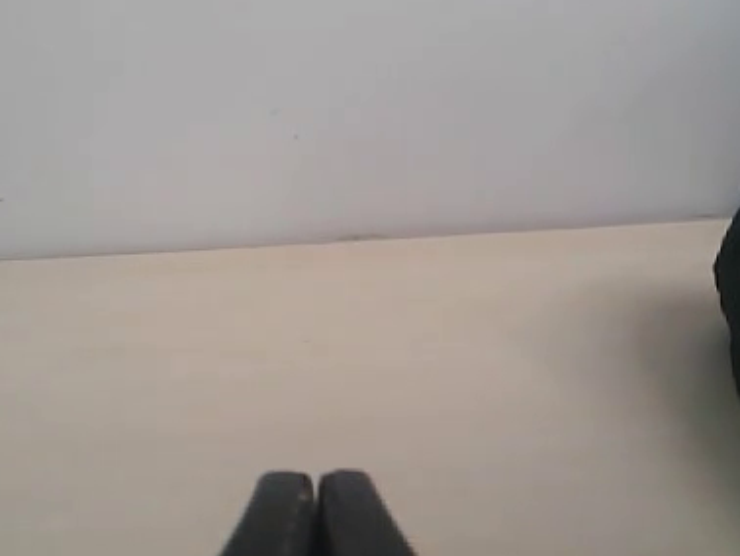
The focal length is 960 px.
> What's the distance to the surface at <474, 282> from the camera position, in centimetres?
Maybe 66.4 cm.
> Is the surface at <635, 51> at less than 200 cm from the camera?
yes
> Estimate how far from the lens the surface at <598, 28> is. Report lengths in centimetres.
67.1 cm from the camera.
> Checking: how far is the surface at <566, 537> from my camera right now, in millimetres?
437 mm.
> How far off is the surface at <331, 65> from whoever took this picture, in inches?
Roughly 25.8 in from the viewpoint.
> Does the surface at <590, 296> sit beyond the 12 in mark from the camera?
yes
